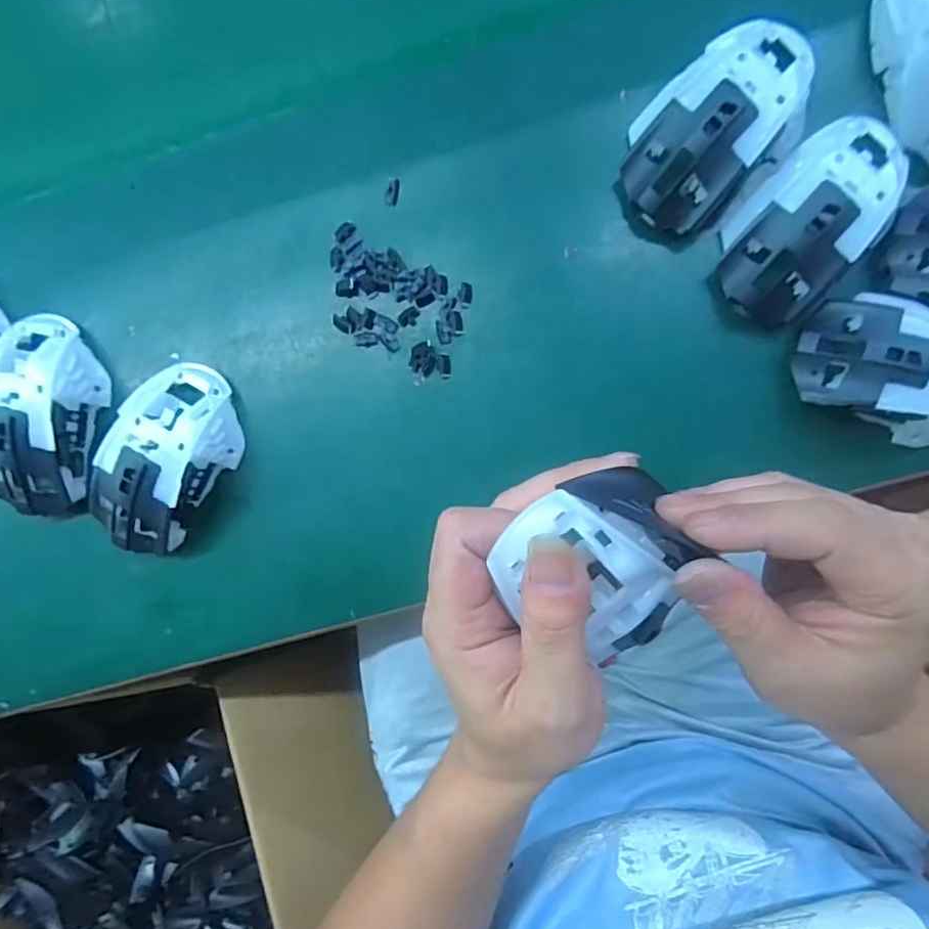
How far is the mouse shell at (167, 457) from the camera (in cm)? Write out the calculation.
Edge pixels: (223, 375), (109, 535)
Physical size ~ 11.7 cm
Size in pixels = sqrt((223 - 109)**2 + (535 - 375)**2) = 196 px
Focal length ~ 580 px
Distance = focal length * physical size / size in pixels = 580 * 11.7 / 196 = 34.6 cm
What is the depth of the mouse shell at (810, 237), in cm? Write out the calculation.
Edge pixels: (893, 133), (730, 310)
Physical size ~ 12.9 cm
Size in pixels = sqrt((893 - 730)**2 + (310 - 133)**2) = 241 px
Distance = focal length * physical size / size in pixels = 580 * 12.9 / 241 = 31.0 cm
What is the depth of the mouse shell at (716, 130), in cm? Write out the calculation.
Edge pixels: (630, 213), (808, 41)
Physical size ~ 13.1 cm
Size in pixels = sqrt((808 - 630)**2 + (213 - 41)**2) = 248 px
Distance = focal length * physical size / size in pixels = 580 * 13.1 / 248 = 30.6 cm
